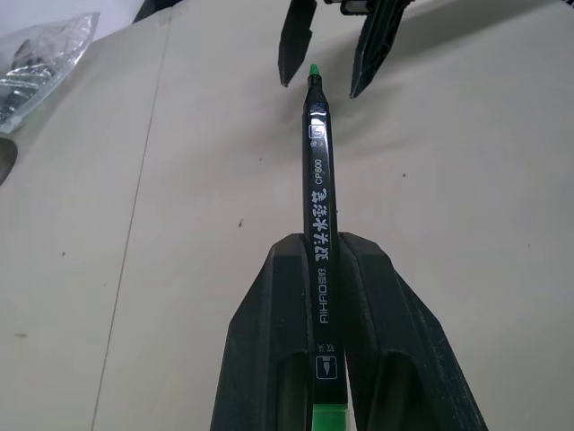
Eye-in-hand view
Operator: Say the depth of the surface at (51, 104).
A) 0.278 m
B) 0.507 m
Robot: B
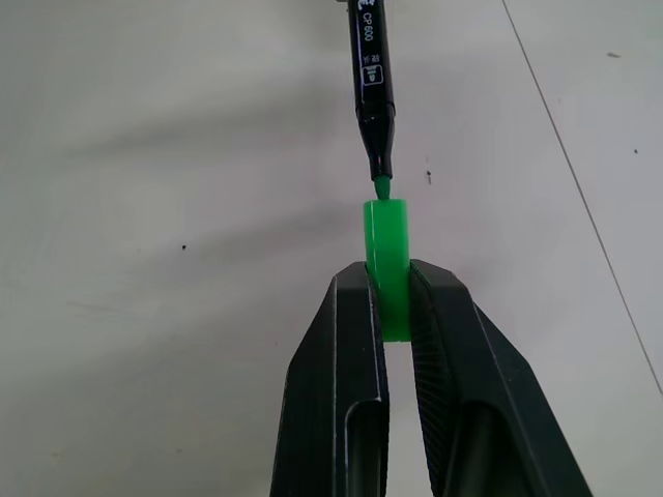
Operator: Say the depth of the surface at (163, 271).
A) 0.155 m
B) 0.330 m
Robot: A
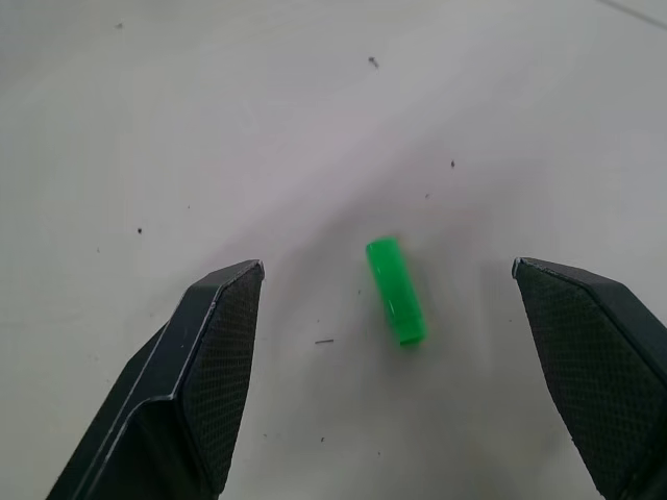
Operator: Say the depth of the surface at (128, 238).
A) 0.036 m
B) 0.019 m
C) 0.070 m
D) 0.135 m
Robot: D
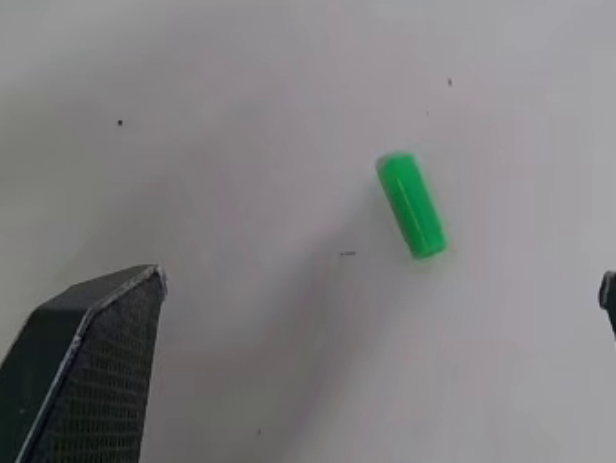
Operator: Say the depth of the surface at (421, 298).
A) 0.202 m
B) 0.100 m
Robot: A
